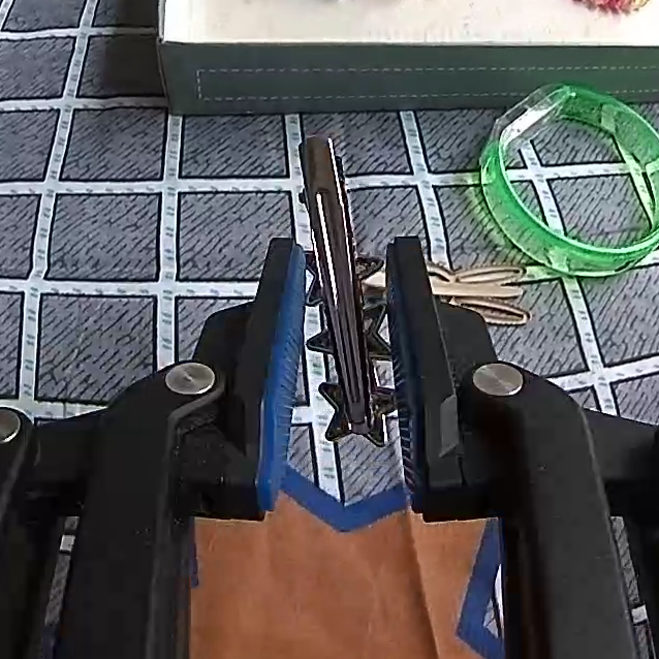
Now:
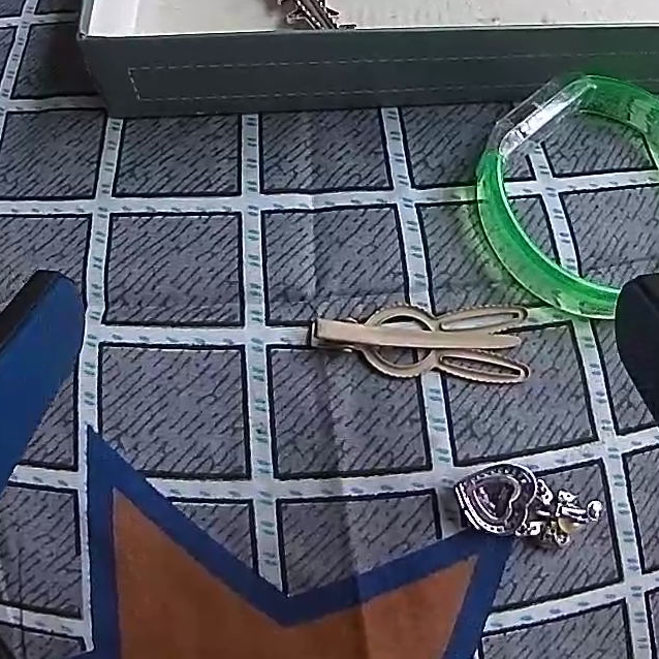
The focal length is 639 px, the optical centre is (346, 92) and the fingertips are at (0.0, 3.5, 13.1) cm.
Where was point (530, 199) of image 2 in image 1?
[524, 183]
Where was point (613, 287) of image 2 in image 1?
[597, 250]
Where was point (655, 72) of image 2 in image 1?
[622, 85]
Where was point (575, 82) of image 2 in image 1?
[557, 91]
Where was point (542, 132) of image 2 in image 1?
[531, 131]
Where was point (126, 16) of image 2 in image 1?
[188, 27]
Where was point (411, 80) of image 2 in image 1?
[426, 87]
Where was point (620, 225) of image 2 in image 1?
[597, 205]
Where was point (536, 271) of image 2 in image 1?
[534, 236]
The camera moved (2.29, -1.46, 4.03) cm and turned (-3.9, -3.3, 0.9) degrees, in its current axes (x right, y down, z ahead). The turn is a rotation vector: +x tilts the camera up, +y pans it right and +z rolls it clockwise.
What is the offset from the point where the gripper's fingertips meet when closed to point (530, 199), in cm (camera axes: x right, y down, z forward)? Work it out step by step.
In image 1: (524, 183)
Lens distortion: small
Corrected for the turn = (524, 183) rotated by (3.9, 3.3, -0.9) degrees = (564, 137)
Disparity in y = 137 - 199 = -62 px
Pixels from centre = 137 - 92 = 45 px
Depth = (focal length * move down - pixels from centre * move ahead) / disparity = (639 * (-1.46) - 45 * 4.03) / (-62) = (-932.94 - 181.35) / (-62) = -1114.29 / (-62) = 18.0 cm
Right of the camera ≈ 5.4 cm
Down from the camera ≈ 3.1 cm
Offset = (right, down, depth) - fingertips = (5.4, 3.1, 18.0) - (0.0, 3.5, 13.1) = (5.4, -0.4, 4.9) cm
Between the fingers? no
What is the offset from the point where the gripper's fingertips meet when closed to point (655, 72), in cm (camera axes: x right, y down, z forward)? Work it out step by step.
In image 1: (622, 85)
Lens distortion: noticeable, but triangulation still works here
Corrected for the turn = (622, 85) rotated by (3.9, 3.3, -0.9) degrees = (667, 36)
Disparity in y = 36 - 72 = -36 px
Pixels from centre = 36 - 92 = -56 px
Depth = (focal length * move down - pixels from centre * move ahead) / disparity = (639 * (-1.46) - (-56) * 4.03) / (-36) = (-932.94 - (-225.68)) / (-36) = -707.26 / (-36) = 19.6 cm
Right of the camera ≈ 10.3 cm
Down from the camera ≈ -0.7 cm
Offset = (right, down, depth) - fingertips = (10.3, -0.7, 19.6) - (0.0, 3.5, 13.1) = (10.3, -4.2, 6.5) cm
Between the fingers? no
